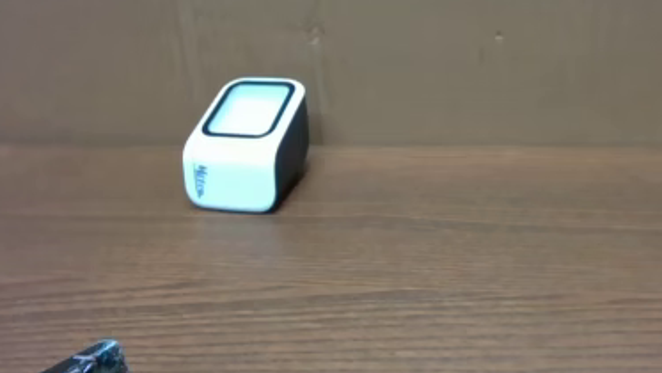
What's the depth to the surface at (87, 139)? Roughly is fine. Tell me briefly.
About 29 inches from the camera.

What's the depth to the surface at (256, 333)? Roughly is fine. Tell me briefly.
About 15 inches from the camera.

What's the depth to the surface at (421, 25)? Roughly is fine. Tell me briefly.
About 23 inches from the camera.

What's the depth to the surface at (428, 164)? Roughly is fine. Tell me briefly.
About 23 inches from the camera.

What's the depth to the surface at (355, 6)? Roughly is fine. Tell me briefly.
About 23 inches from the camera.

